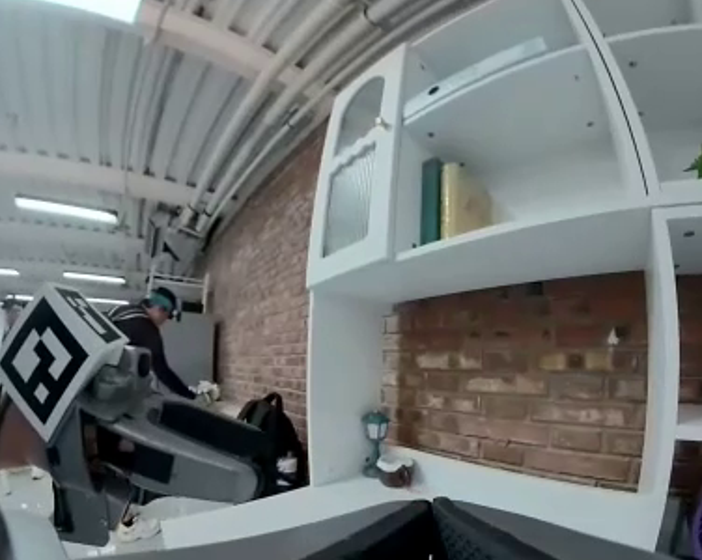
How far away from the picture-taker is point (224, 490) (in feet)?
0.48

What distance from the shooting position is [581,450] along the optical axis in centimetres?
40.2

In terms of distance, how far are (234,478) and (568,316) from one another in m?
0.68

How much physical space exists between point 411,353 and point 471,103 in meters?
0.69

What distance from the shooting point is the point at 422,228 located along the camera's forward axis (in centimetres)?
61.2

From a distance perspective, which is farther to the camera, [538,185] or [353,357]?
[353,357]

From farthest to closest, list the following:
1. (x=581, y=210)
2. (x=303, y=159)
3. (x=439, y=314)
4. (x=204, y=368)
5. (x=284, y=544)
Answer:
(x=204, y=368), (x=303, y=159), (x=439, y=314), (x=581, y=210), (x=284, y=544)

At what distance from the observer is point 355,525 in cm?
7.0

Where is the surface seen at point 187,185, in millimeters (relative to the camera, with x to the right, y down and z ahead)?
(-1811, -1082, 3161)

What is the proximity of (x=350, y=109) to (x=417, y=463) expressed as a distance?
3.471 ft

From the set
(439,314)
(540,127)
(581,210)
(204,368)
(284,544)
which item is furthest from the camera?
(204,368)

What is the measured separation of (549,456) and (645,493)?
246 millimetres

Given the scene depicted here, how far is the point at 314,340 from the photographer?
0.74 m

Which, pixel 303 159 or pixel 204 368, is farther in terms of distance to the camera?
pixel 204 368

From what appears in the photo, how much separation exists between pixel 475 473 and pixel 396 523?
24.90 inches

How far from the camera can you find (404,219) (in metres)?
0.59

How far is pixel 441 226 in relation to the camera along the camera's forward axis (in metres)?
0.59

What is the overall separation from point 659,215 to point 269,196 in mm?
2342

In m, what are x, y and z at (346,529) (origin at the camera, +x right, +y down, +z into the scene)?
(-0.006, 0.076, 0.068)

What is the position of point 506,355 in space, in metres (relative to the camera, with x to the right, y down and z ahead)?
(0.385, 0.178, 0.615)

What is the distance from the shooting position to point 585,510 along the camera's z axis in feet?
0.97

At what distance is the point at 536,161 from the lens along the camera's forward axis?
0.60 meters

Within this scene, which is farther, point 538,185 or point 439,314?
point 439,314
